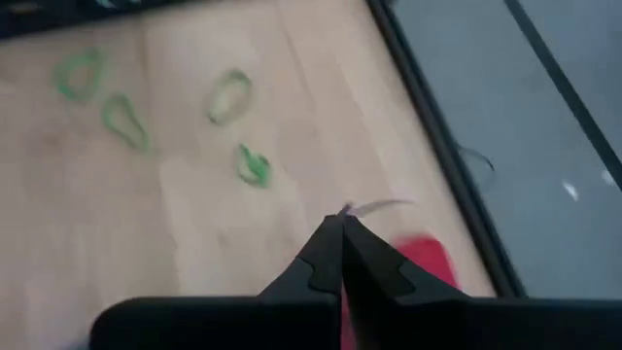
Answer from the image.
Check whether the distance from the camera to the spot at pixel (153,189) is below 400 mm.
Yes
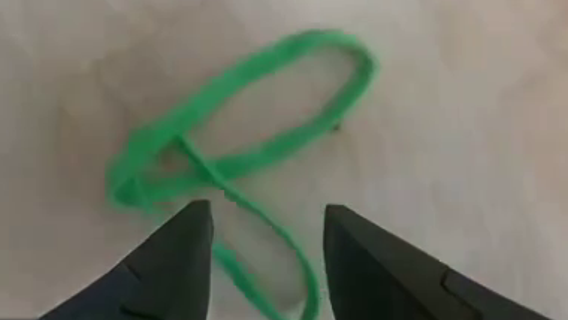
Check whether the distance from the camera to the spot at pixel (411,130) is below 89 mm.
No
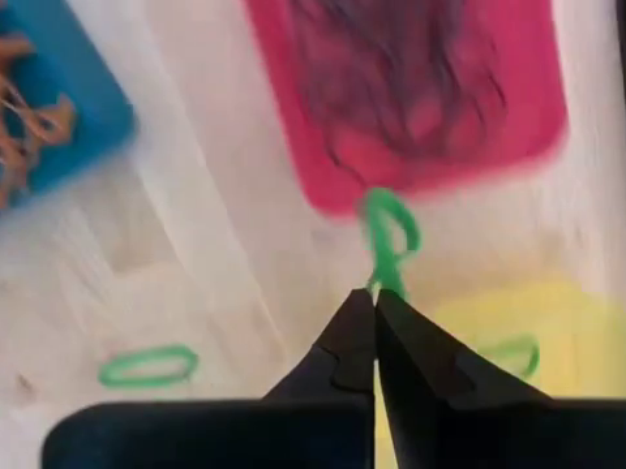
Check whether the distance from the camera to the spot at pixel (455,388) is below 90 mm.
Yes
